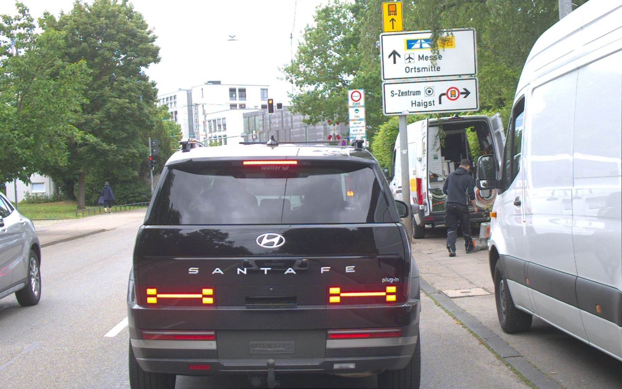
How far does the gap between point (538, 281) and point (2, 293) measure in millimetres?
5734

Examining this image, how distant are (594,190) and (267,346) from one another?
7.25ft

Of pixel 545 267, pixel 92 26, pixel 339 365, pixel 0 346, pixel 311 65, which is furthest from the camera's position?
pixel 311 65

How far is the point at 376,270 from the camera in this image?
6.39 meters

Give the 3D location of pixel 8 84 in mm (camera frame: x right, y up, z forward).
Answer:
(-8962, 3151, 33156)

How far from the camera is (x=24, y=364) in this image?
900 cm

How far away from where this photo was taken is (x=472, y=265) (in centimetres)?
1756

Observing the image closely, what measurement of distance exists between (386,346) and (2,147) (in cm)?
2779

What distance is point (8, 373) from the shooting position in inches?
338

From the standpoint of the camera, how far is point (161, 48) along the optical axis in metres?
59.6

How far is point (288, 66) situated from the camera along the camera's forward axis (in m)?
63.0

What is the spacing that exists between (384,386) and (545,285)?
183cm

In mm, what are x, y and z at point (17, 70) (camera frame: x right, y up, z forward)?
(-9657, 3938, 36781)

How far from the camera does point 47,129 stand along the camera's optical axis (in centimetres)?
3575

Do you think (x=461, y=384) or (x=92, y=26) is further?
(x=92, y=26)

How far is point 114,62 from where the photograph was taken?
58977 mm

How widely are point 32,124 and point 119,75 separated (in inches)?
927

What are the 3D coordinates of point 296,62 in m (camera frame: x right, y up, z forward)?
(-0.69, 7.25, 63.09)

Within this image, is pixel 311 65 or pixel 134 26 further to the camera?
pixel 311 65

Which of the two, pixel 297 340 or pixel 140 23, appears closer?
pixel 297 340

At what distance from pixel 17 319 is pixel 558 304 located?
21.5ft

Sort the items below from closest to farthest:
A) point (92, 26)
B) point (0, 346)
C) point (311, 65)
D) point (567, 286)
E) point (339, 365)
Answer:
point (339, 365)
point (567, 286)
point (0, 346)
point (92, 26)
point (311, 65)

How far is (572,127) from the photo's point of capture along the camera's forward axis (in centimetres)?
738
